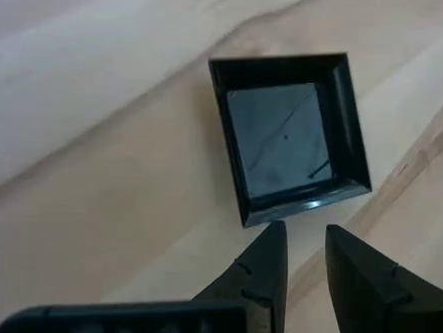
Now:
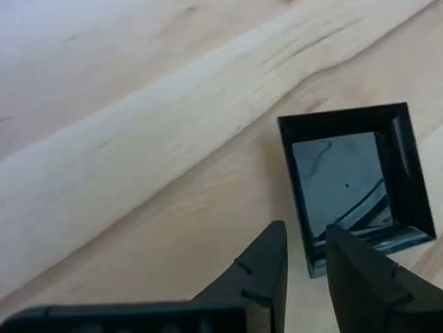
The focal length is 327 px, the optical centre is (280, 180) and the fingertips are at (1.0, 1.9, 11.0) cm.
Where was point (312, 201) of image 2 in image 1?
[247, 151]
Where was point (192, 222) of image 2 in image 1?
[117, 170]
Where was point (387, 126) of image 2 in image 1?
[327, 77]
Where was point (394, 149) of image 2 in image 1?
[334, 102]
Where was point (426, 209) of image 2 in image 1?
[363, 163]
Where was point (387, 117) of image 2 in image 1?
[327, 67]
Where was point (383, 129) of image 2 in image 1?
[323, 80]
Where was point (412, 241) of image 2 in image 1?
[350, 193]
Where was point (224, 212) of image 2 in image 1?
[151, 160]
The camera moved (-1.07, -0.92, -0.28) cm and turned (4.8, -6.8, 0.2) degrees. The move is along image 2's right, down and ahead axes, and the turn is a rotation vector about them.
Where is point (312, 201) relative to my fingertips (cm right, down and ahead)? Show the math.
Match in image 1: (247, 151)
Lens distortion: small
Without the rotation = (247, 151) rotated by (-4.8, 6.8, -0.2) degrees = (286, 179)
Disparity in x = 286 - 312 = -26 px
Pixels from centre = 286 - 280 = 6 px
Depth = (focal length * move right - pixels from centre * move ahead) / disparity = (327 * (-1.07) - 6 * (-0.28)) / (-26) = (-349.89 - (-1.68)) / (-26) = -348.21 / (-26) = 13.4 cm
Right of the camera = (x - centre x) * depth / focal length = (312 - 280) * 13.4 / 327 = 1.3 cm
Down from the camera = (y - centre y) * depth / focal length = (201 - 180) * 13.4 / 327 = 0.9 cm
From the fingertips = (right, down, depth) - fingertips = (1.3, 0.9, 13.4) - (1.0, 1.9, 11.0) = (0.3, -1.0, 2.4) cm
If I closed now, would that point be between the fingertips? no
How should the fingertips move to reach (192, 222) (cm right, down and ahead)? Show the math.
Match in image 1: (117, 170)
Lens distortion: small
Without the rotation = (117, 170) rotated by (-4.8, 6.8, -0.2) degrees = (163, 198)
Disparity in x = 163 - 192 = -29 px
Pixels from centre = 163 - 280 = -117 px
Depth = (focal length * move right - pixels from centre * move ahead) / disparity = (327 * (-1.07) - (-117) * (-0.28)) / (-29) = (-349.89 - 32.76) / (-29) = -382.65 / (-29) = 13.2 cm
Right of the camera = (x - centre x) * depth / focal length = (192 - 280) * 13.2 / 327 = -3.6 cm
Down from the camera = (y - centre y) * depth / focal length = (222 - 180) * 13.2 / 327 = 1.7 cm
From the fingertips = (right, down, depth) - fingertips = (-3.6, 1.7, 13.2) - (1.0, 1.9, 11.0) = (-4.6, -0.2, 2.2) cm
If I closed now, would that point be between the fingertips? no
